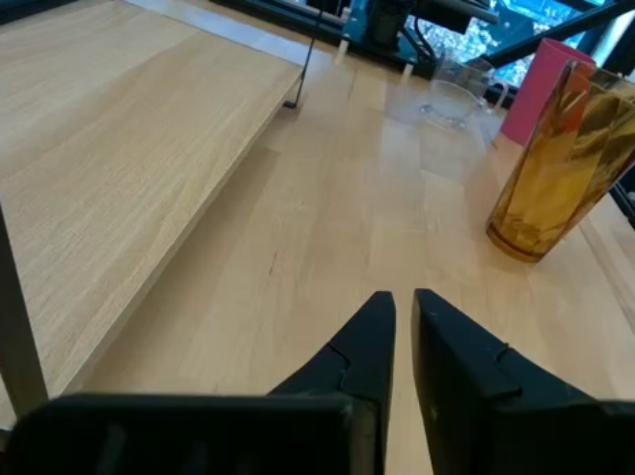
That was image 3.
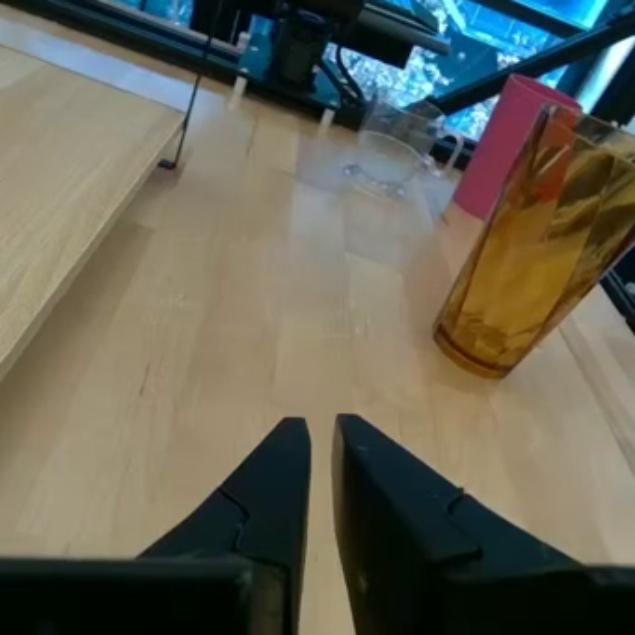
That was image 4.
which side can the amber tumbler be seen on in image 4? Right.
